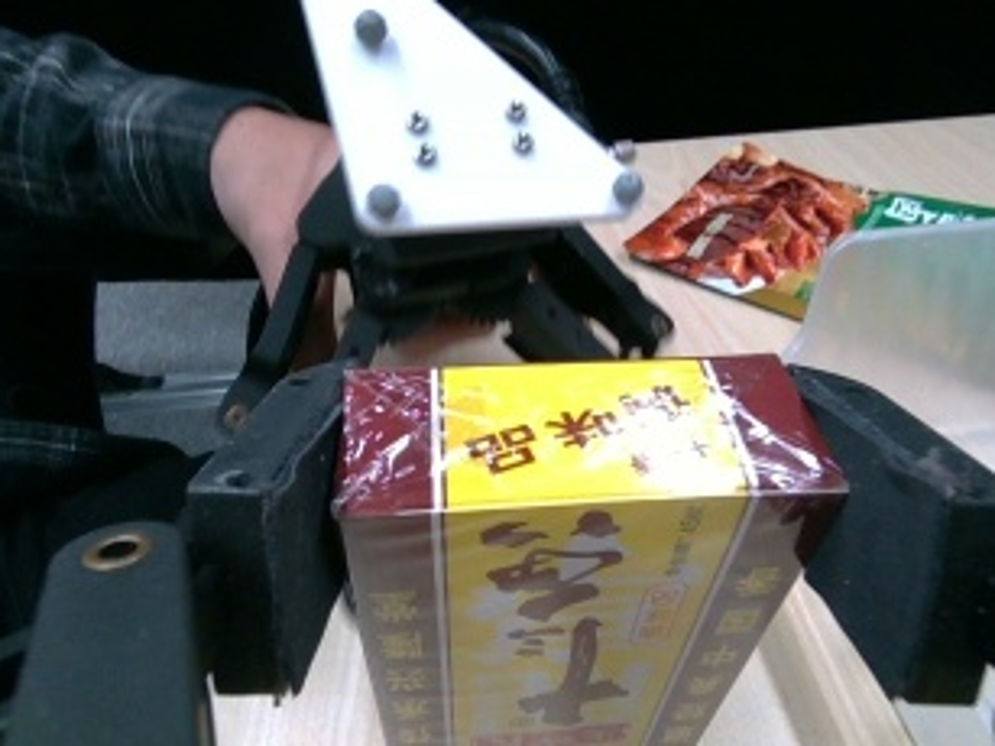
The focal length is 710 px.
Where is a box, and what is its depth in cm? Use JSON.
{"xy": [588, 504], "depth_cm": 7.3}
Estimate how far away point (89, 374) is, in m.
0.458
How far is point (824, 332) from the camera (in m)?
0.249
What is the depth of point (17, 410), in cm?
43.9
